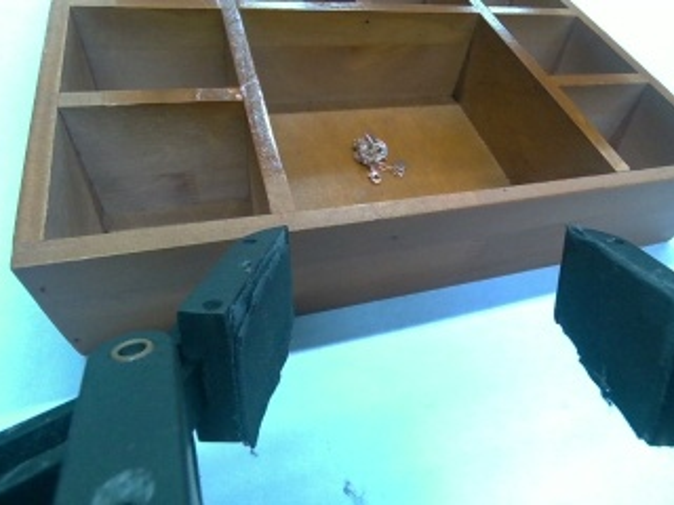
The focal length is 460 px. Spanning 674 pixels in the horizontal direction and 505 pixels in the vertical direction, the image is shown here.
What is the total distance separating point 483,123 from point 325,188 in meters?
0.10

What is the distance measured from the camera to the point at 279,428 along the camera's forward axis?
14.5 centimetres

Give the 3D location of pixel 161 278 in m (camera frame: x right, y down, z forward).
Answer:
(-0.048, 0.007, 0.131)

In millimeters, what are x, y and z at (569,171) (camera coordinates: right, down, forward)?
(98, -34, 183)

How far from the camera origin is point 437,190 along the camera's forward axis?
21.2 cm

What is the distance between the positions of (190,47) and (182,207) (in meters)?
0.07

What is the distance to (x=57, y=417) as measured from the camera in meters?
0.06

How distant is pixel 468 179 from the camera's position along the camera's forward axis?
0.720 feet

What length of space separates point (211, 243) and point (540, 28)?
221 mm

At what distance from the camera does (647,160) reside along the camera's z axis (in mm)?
211

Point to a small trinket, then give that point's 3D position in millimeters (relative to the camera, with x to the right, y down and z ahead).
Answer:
[375,158], at (19, -45, 217)

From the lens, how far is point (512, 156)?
217 mm

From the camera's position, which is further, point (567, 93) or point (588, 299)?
point (567, 93)

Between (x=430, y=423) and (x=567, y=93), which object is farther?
(x=567, y=93)

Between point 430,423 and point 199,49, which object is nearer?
point 430,423

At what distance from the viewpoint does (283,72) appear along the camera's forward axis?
226mm

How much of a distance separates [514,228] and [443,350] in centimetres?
5.2

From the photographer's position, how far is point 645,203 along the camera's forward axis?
0.17 metres
